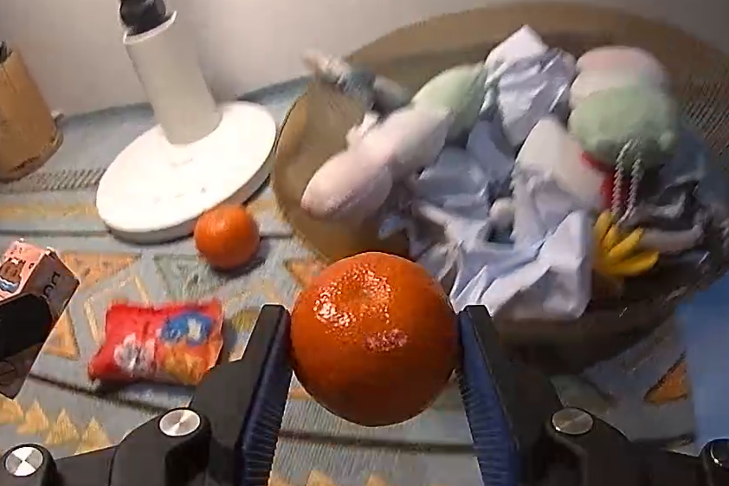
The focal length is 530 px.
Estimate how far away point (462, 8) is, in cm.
38.8
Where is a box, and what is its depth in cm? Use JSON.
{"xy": [23, 276], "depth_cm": 15.8}
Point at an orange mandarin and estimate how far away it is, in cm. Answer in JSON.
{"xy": [371, 337], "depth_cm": 10.5}
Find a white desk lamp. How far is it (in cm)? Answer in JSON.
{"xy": [188, 177], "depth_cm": 38.6}
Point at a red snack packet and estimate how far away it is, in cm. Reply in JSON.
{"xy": [158, 339], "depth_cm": 25.9}
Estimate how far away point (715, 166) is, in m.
0.20
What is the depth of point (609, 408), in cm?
20.3
